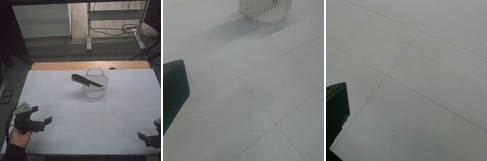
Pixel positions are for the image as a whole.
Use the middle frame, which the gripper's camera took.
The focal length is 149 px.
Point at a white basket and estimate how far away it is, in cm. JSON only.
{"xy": [266, 9], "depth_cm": 30.8}
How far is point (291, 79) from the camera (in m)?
0.262
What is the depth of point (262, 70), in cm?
26.1
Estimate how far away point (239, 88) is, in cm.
23.1
